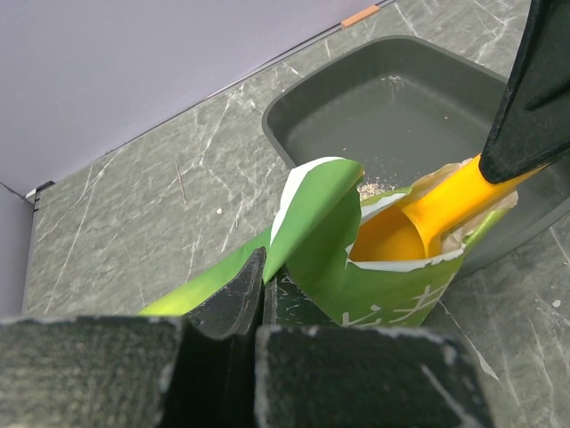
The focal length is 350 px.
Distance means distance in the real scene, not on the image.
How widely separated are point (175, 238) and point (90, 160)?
1.089ft

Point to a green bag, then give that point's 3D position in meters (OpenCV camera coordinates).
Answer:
[374,276], at (0.043, 0.029, 0.165)

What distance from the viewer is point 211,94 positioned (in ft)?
2.25

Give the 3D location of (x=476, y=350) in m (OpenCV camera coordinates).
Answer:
(0.174, 0.121, 0.311)

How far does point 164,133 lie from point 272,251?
1.978 feet

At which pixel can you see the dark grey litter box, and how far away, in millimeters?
(401, 98), 507 millimeters

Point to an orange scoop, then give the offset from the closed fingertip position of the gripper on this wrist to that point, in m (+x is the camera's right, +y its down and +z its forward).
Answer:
[419,218], offset (0.084, -0.016, 0.051)

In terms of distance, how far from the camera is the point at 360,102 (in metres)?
0.53

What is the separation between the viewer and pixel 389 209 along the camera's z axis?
208 mm

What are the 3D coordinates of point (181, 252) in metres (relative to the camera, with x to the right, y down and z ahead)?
(-0.141, 0.050, 0.480)

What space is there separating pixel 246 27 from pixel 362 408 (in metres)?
0.71

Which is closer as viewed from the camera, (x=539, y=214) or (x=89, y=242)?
(x=539, y=214)

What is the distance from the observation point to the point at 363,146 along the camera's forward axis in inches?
18.87

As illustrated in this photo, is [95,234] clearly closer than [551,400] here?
No

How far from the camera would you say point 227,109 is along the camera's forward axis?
2.078 ft

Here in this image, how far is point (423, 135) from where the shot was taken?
45.9cm

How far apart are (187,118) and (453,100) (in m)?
0.46

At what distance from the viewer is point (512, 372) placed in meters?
0.29

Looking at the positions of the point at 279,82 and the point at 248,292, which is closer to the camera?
the point at 248,292

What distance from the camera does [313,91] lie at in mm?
520
